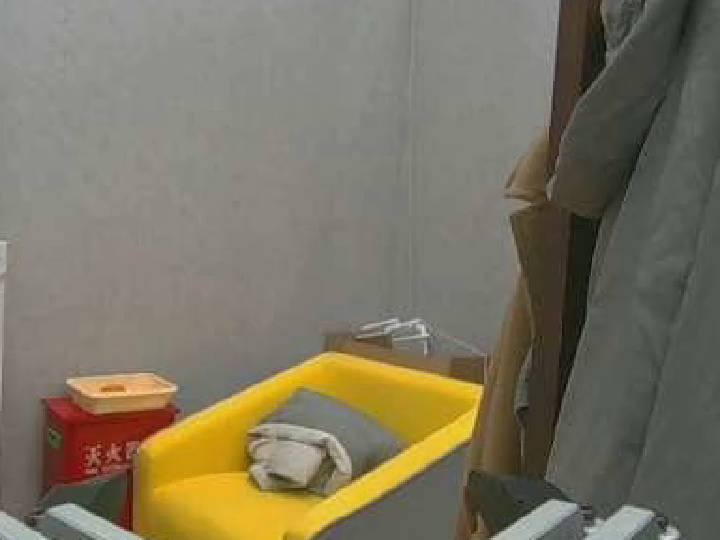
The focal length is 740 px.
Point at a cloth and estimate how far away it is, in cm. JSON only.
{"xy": [315, 445], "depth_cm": 198.9}
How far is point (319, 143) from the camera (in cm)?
267.6
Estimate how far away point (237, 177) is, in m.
2.491
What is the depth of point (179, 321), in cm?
242.8
